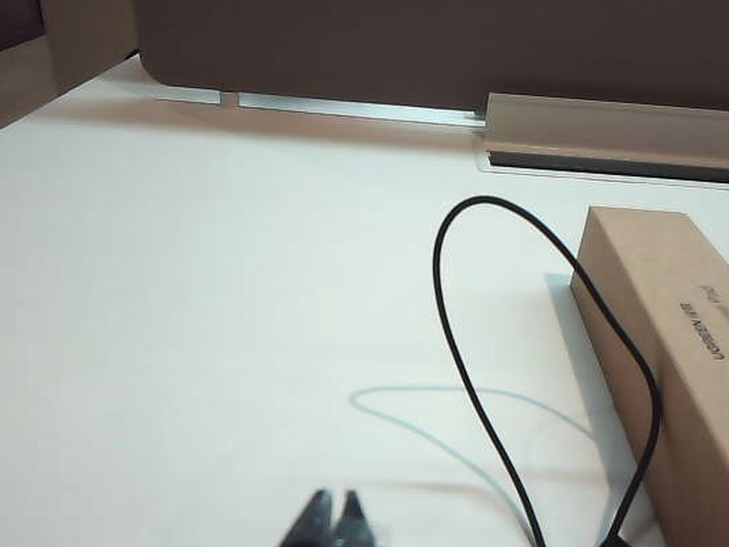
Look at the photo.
Query: Measure the straight-line distance from the surface at <311, 330> to the surface at <460, 454>.
Result: 13.0 centimeters.
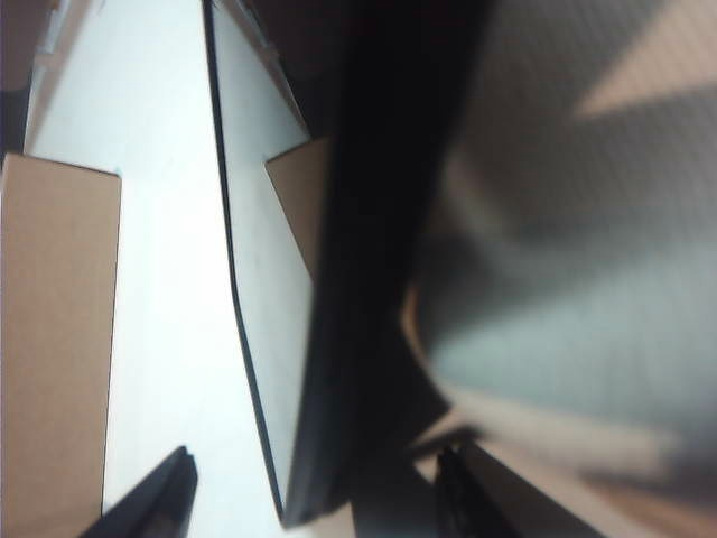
Query: Measure the straight-line distance from the surface at <77, 254> to the surface at <640, 383>.
Result: 33.1 centimeters.
